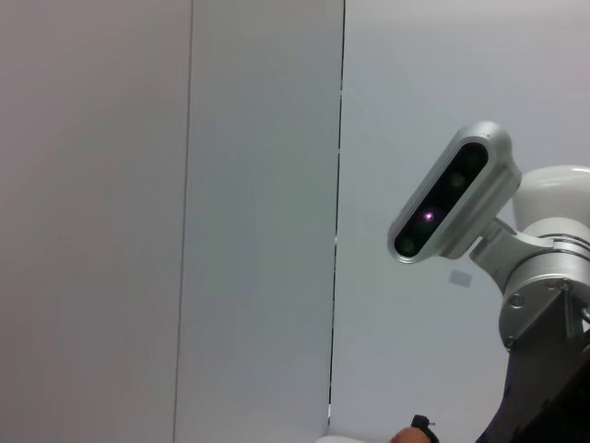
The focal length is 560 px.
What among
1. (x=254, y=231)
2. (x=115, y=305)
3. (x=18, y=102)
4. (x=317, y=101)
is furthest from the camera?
(x=317, y=101)

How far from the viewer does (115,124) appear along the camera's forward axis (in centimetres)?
50.4

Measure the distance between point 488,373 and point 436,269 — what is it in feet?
0.54

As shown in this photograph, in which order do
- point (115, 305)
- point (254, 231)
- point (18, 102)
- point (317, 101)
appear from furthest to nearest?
1. point (317, 101)
2. point (254, 231)
3. point (115, 305)
4. point (18, 102)

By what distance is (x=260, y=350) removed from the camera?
0.72 m

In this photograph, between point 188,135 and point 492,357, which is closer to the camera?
point 188,135

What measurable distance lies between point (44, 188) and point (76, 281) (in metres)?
0.08

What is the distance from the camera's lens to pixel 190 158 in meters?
0.60

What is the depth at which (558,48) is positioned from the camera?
31.18 inches

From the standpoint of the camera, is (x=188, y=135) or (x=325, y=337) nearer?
(x=188, y=135)

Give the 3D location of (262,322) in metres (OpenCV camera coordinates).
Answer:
(-0.034, 0.127, 0.722)

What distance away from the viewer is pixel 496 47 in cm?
82.0

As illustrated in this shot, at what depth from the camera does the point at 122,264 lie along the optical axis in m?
0.51

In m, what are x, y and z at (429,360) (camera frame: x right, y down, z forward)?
(0.209, 0.204, 0.844)

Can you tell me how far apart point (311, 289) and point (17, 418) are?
473 mm

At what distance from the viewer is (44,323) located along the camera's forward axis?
44.6 cm

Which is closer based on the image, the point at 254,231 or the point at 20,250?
the point at 20,250

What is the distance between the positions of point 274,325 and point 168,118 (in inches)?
12.60

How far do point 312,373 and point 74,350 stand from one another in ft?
1.46

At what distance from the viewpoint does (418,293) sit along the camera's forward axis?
852mm

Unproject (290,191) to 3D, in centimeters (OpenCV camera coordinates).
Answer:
(0.3, -4.5, 77.7)

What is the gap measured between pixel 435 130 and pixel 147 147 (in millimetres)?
477

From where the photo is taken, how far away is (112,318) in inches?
19.91
